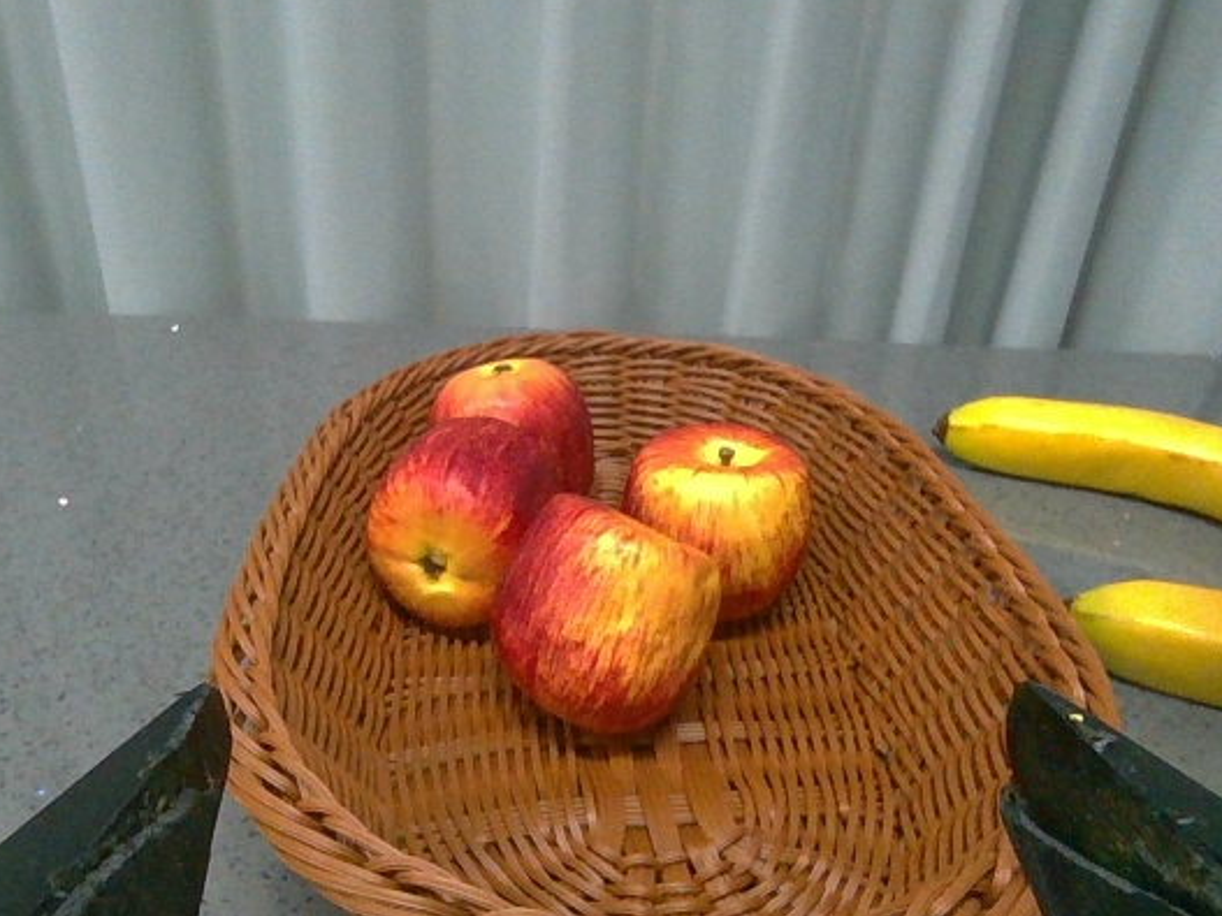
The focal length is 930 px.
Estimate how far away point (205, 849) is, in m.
0.093
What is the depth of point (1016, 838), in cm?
9.5
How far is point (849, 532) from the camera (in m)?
0.362
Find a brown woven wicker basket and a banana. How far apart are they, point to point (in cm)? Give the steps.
Brown woven wicker basket: at (789, 861), depth ≈ 24.9 cm
Banana: at (1181, 641), depth ≈ 32.1 cm
Gap across the image ≈ 16.6 cm
Depth gap = 32.1 - 24.9 = 7.2 cm
Distance = √(gap across the image² + depth gap²) = √(16.6² + 7.2²) = 18.1 cm
